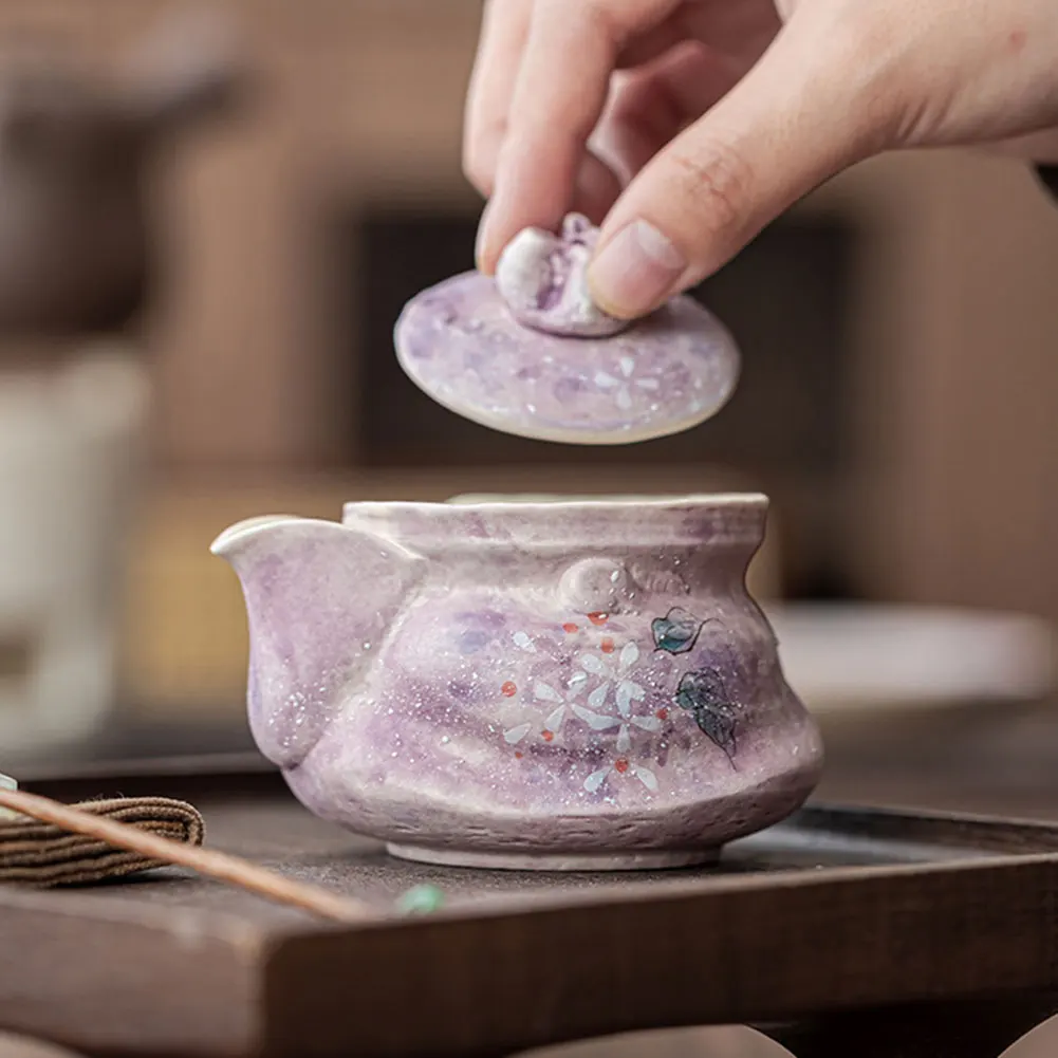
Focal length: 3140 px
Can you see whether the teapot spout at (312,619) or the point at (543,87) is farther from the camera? point at (543,87)
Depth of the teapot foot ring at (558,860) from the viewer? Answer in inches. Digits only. 22.3
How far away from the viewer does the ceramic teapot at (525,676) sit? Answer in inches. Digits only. 22.4
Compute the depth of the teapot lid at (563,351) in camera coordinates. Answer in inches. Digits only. 24.0
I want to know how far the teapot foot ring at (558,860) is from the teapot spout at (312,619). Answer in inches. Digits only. 2.5
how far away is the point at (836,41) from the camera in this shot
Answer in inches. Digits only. 25.5
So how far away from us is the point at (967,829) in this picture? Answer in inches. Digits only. 24.2
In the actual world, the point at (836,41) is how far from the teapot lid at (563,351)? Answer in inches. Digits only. 3.8
